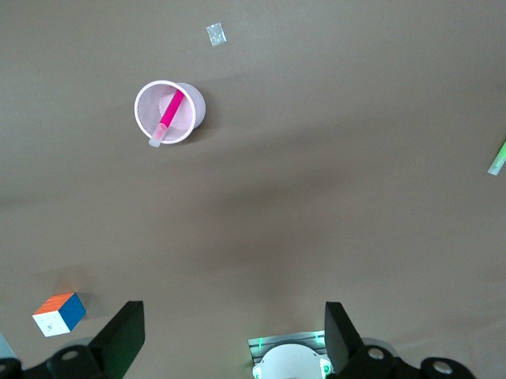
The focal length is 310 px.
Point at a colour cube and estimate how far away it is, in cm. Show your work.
Pixel: (58, 313)
Opposite edges: (49, 298), (71, 331)
Size in the image = √((71 − 49)² + (331 − 298)²) = 40 px
Actual size ≈ 9.0 cm
Distance from the camera = focal length × actual size ÷ size in the image = 310 × 9.0 ÷ 40 = 69.8 cm
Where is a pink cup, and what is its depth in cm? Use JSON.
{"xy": [170, 110], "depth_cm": 48.2}
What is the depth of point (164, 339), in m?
0.729
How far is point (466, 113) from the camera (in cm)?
51.9
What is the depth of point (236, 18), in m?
0.481
